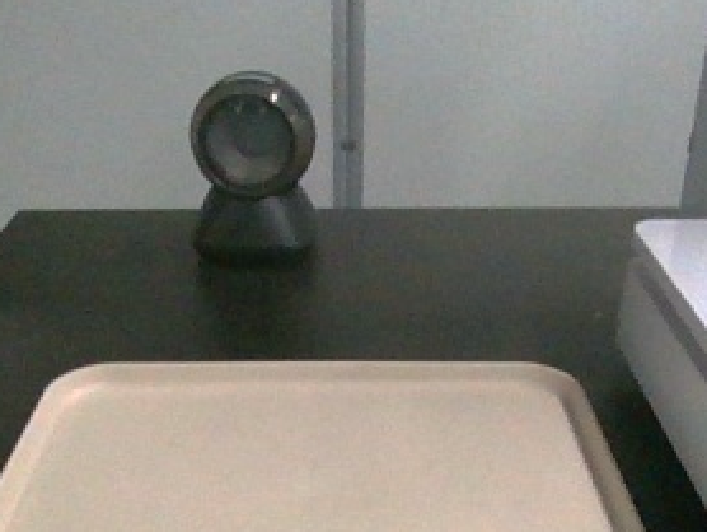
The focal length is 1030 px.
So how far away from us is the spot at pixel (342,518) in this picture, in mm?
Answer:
approximately 481 mm
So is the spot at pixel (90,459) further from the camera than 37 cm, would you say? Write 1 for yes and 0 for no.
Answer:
1
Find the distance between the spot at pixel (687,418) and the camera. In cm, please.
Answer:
approximately 48 cm
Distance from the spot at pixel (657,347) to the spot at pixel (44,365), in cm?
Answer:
approximately 37 cm
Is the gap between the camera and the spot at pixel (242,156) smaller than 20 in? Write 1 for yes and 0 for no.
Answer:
0
